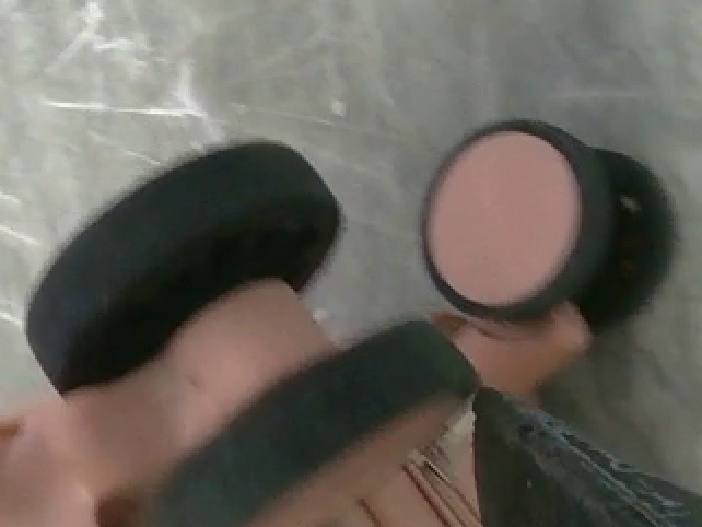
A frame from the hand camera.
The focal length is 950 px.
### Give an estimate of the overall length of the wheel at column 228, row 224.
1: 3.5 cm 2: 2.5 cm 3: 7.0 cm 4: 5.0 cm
4

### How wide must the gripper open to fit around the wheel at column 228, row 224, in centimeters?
2.0 cm.

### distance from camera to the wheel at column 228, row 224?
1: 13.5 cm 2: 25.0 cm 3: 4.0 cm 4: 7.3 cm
1

